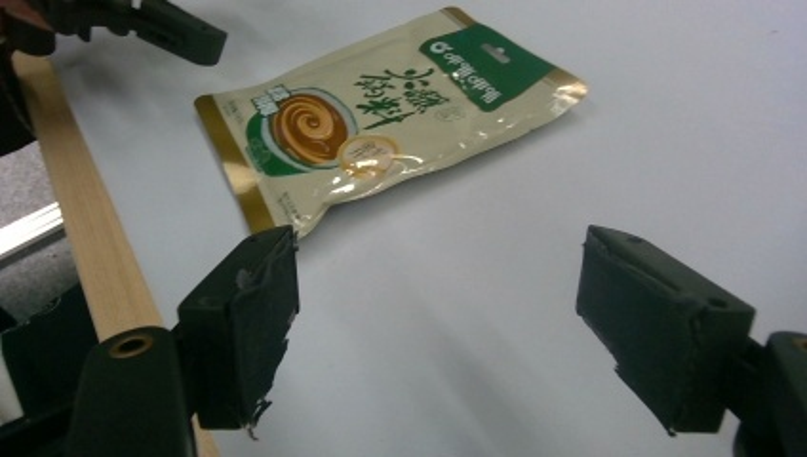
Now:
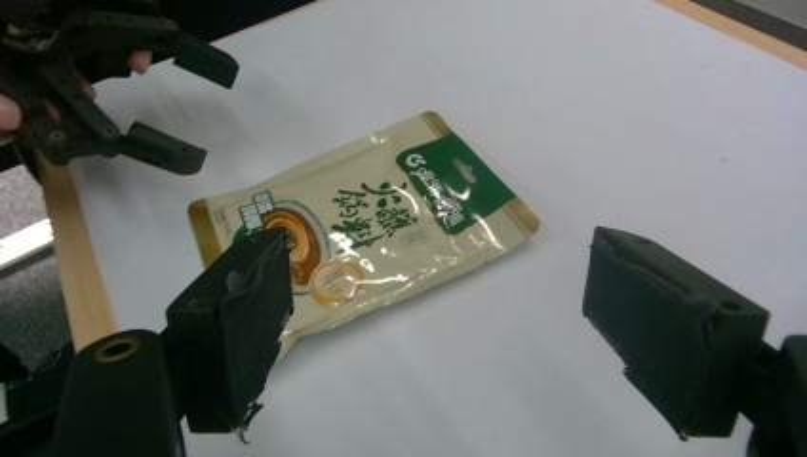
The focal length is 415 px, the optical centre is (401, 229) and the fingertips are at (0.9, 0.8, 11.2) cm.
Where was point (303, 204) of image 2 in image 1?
[323, 89]
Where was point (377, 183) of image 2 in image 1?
[402, 70]
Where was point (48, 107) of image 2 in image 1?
out of view
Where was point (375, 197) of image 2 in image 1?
[401, 80]
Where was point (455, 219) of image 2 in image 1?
[491, 97]
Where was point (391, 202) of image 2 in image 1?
[418, 85]
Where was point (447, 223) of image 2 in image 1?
[482, 101]
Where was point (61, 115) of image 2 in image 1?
out of view
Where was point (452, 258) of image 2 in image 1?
[490, 131]
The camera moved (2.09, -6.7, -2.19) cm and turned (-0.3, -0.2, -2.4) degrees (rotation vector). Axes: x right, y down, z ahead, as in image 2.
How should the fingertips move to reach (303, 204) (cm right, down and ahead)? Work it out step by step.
In image 1: (323, 89)
Lens distortion: small
With the camera's turn undone = (323, 89) rotated by (0.3, 0.2, 2.4) degrees = (330, 84)
Shift in y = 84 - 204 = -120 px
Pixels from centre = 84 - 229 = -145 px
Depth = (focal length × move down - pixels from centre × move ahead) / shift = (415 × (-6.7) - (-145) × (-2.19)) / (-120) = (-2780.5 - 317.55) / (-120) = -3098.05 / (-120) = 25.8 cm
Right of the camera = (x - centre x) × depth / focal length = (303 - 401) × 25.8 / 415 = -6.1 cm
Down from the camera = (y - centre y) × depth / focal length = (204 - 229) × 25.8 / 415 = -1.6 cm
Offset = (right, down, depth) - fingertips = (-6.1, -1.6, 25.8) - (0.9, 0.8, 11.2) = (-7.0, -2.4, 14.6) cm
Between the fingers? no
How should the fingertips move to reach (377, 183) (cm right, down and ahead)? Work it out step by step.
In image 1: (402, 70)
Lens distortion: small
With the camera's turn undone = (402, 70) rotated by (0.3, 0.2, 2.4) degrees = (410, 68)
Shift in y = 68 - 183 = -115 px
Pixels from centre = 68 - 229 = -161 px
Depth = (focal length × move down - pixels from centre × move ahead) / shift = (415 × (-6.7) - (-161) × (-2.19)) / (-115) = (-2780.5 - 352.59) / (-115) = -3133.09 / (-115) = 27.2 cm
Right of the camera = (x - centre x) × depth / focal length = (377 - 401) × 27.2 / 415 = -1.6 cm
Down from the camera = (y - centre y) × depth / focal length = (183 - 229) × 27.2 / 415 = -3.0 cm
Offset = (right, down, depth) - fingertips = (-1.6, -3.0, 27.2) - (0.9, 0.8, 11.2) = (-2.5, -3.8, 16.0) cm
Between the fingers? no
